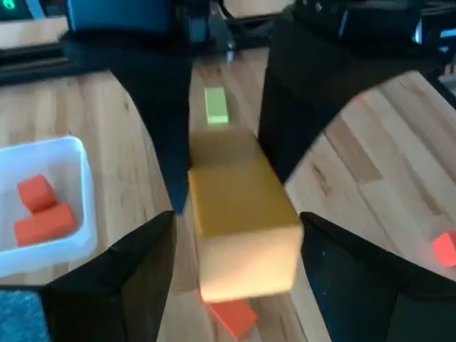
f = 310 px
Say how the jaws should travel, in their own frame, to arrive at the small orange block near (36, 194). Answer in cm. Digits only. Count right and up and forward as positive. [-21.1, -8.3, 21.8]
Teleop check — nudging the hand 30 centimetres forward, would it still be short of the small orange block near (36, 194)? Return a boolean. false
